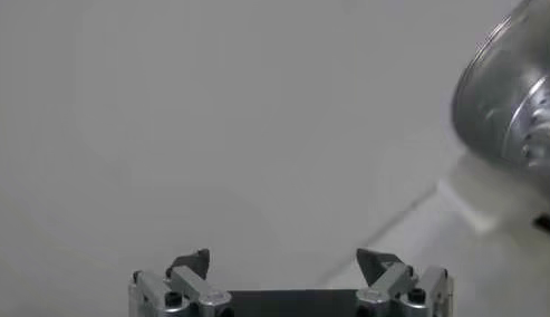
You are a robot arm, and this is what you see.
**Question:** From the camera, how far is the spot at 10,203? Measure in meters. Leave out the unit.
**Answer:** 0.649

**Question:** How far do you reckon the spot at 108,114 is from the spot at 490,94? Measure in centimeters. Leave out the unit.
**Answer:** 53.5

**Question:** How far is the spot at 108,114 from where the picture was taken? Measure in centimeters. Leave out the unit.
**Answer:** 59.4

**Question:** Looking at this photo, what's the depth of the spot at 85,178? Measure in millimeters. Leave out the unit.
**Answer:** 630

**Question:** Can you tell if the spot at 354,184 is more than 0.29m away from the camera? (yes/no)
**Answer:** Yes.

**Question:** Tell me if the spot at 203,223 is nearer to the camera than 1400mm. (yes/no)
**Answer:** Yes.

